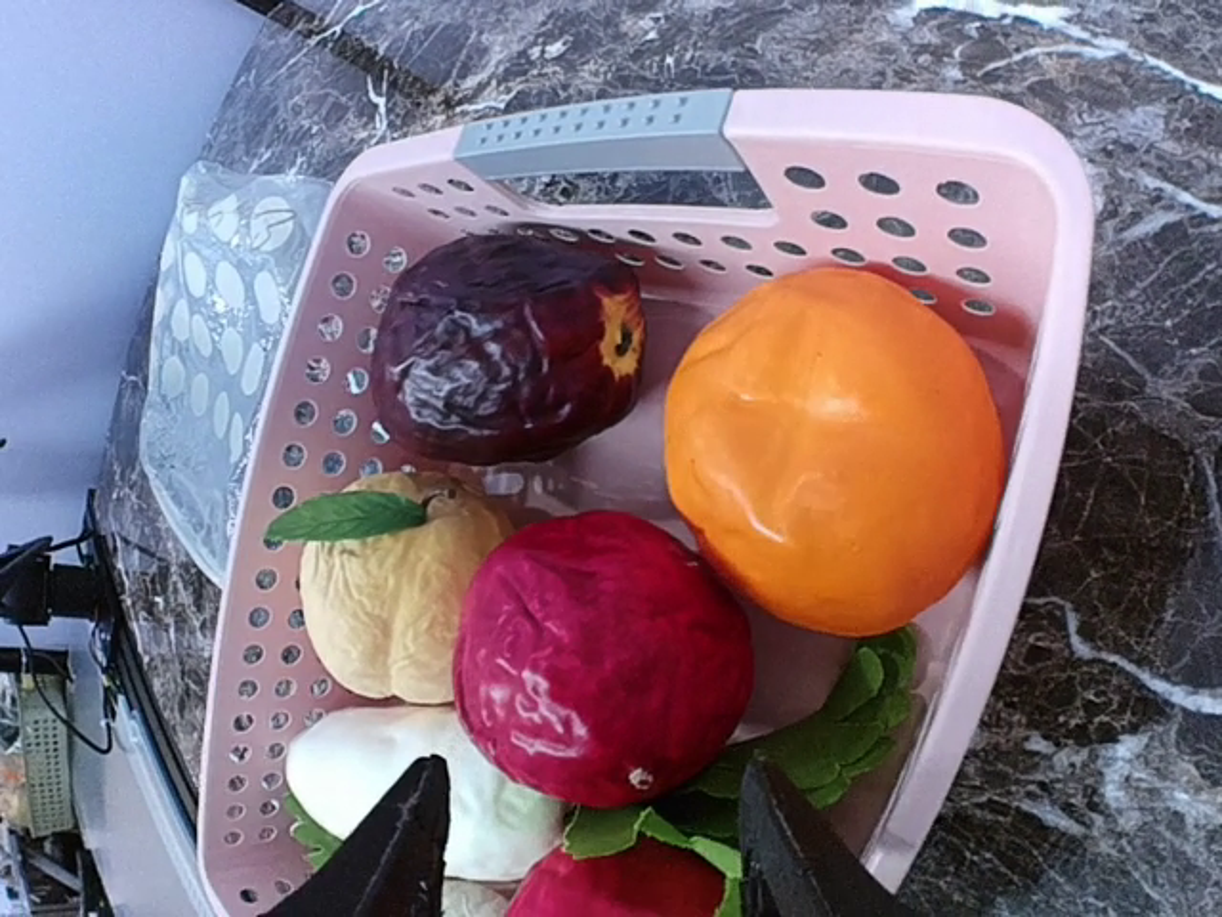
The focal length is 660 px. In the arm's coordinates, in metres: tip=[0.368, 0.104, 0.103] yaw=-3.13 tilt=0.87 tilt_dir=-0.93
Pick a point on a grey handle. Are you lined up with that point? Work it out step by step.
Grey handle: pixel (669, 132)
Spot straight below the gripper: (712, 742)
Offset right in the image ≈ 0.014 m (measured parallel to the ground, though from here the point appears left of the landing spot)
Offset up in the image ≈ 0.117 m
Image right, in the arm's axes = (cos(yaw), sin(yaw)) = (cos(-3.13), sin(-3.13)) = (-1.000, -0.012)
Image up, in the arm's axes = (-sin(yaw), cos(yaw)) = (0.012, -1.000)
Move = offset right · image right + offset up · image up = 0.014 · (-1.000, -0.012) + 0.117 · (0.012, -1.000) = (-0.013, -0.117) m
Goal = tip + move = (0.368, 0.104) + (-0.013, -0.117) = (0.355, -0.013) m
Distance to move = √((-0.013)² + (-0.117)²) = 0.118 m
Lined up (within 0.02 m)? 0.118 ≥ 0.02, so no
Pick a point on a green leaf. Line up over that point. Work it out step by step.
Green leaf: pixel (350, 514)
Spot straight below the gripper: (712, 742)
Offset right in the image ≈ -0.100 m
Offset up in the image ≈ 0.054 m
Image right, in the arm's axes = (cos(yaw), sin(yaw)) = (cos(-3.13), sin(-3.13)) = (-1.000, -0.012)
Image up, in the arm's axes = (-sin(yaw), cos(yaw)) = (0.012, -1.000)
Move = offset right · image right + offset up · image up = -0.100 · (-1.000, -0.012) + 0.054 · (0.012, -1.000) = (0.101, -0.053) m
Goal = tip + move = (0.368, 0.104) + (0.101, -0.053) = (0.469, 0.051) m
Distance to move = √(0.101² + (-0.053)²) = 0.114 m
Lined up to begin with (within 0.02 m)? 0.114 ≥ 0.02, so no
